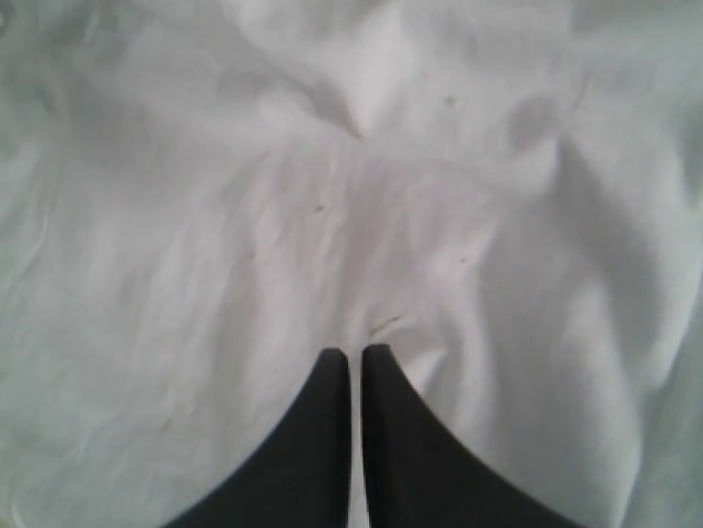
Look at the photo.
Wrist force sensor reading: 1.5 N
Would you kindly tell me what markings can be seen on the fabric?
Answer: The fabric has a few small brownish specks and a short, thin brownish streak.
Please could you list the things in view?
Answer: A pale wrinkled cloth and two dark gripper fingers are in view.
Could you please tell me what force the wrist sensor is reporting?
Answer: The wrist sensor is reporting a force of 1.5 N.
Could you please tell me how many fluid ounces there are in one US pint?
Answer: There are 16 US fluid ounces in one US pint.
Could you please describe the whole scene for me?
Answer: A pale, whitish cloth with soft folds and wrinkles fills nearly the whole view, and it looks slightly blurry. Two dark, pointed gripper fingers reach in from the bottom, close together. A few small brownish marks are scattered over the fabric.
How far is the spot at (516, 386) from me, looking through this camera? Reply in plain English.
Answer: The estimated depth of the spot at (516, 386) from the camera is 16.3 centimeters.
